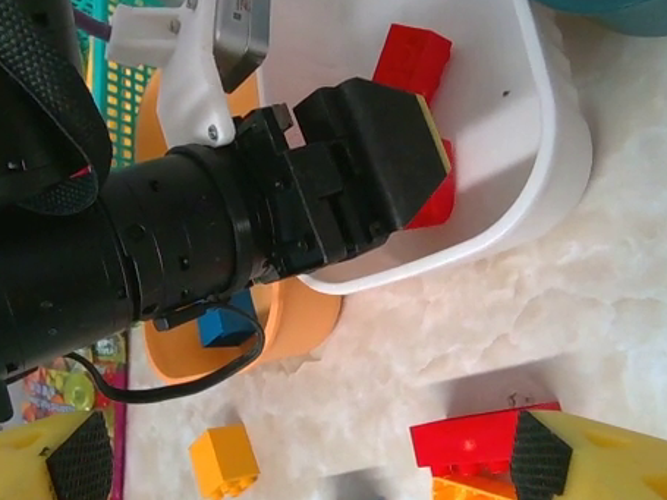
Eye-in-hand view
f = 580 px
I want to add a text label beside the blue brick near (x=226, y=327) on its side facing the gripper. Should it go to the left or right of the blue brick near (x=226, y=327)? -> Right.
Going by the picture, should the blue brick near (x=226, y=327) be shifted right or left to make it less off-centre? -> Right.
